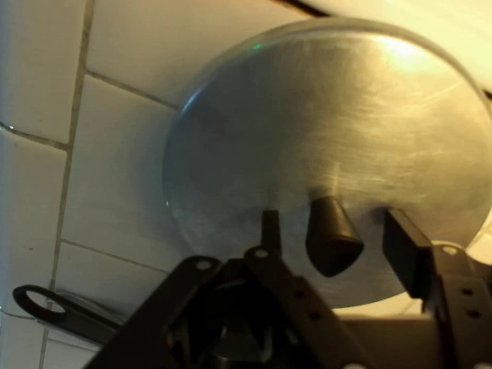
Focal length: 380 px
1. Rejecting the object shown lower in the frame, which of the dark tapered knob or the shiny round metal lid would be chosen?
the shiny round metal lid
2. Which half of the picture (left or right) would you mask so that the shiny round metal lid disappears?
right
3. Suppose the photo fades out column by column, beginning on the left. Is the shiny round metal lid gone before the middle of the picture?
no
